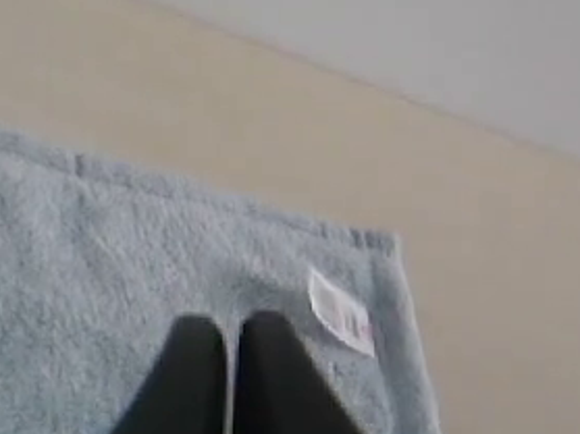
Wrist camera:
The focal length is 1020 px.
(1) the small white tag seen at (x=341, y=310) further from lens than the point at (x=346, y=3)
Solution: No
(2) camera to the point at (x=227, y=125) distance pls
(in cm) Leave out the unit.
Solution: 61.6
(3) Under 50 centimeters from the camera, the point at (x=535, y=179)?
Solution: No
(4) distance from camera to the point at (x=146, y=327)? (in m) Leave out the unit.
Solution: 0.458
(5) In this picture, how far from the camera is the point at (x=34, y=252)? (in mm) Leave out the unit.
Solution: 465
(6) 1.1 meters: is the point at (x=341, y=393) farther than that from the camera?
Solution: No
